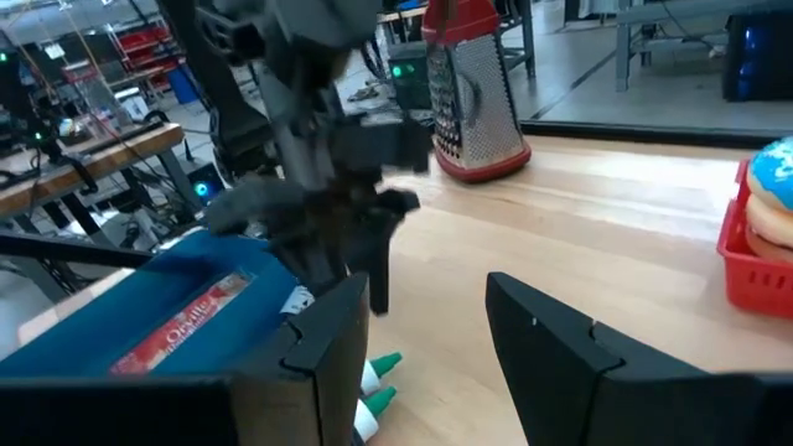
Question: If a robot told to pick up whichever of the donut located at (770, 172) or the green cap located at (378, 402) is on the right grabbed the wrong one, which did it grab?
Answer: The green cap

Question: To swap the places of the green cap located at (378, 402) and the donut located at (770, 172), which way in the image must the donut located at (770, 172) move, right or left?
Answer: Left

